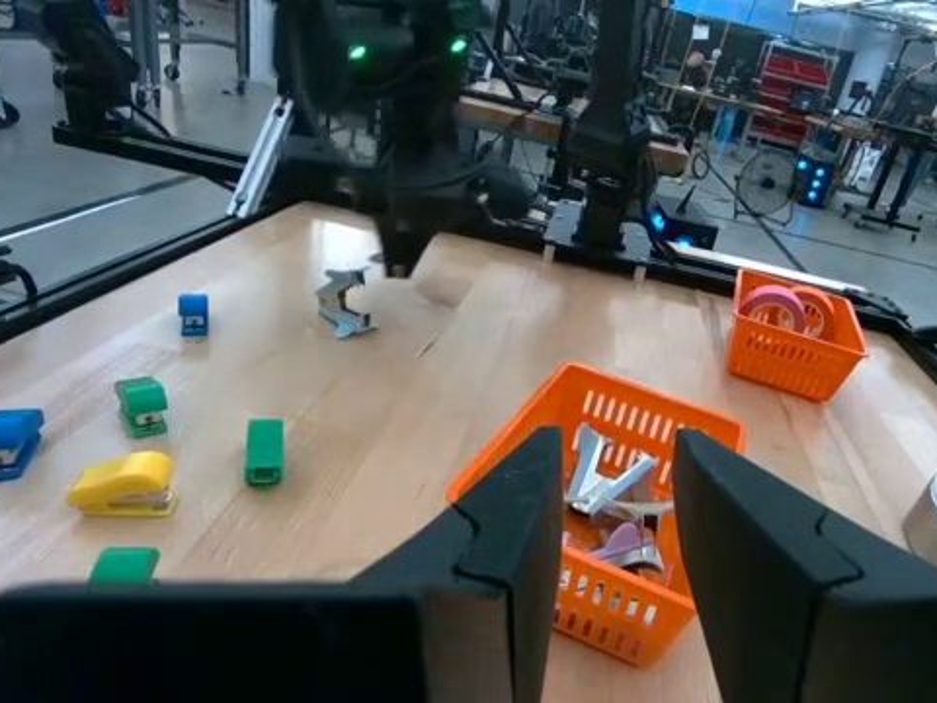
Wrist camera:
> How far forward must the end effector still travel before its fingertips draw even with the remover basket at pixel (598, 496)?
The remover basket at pixel (598, 496): 0.197 meters.
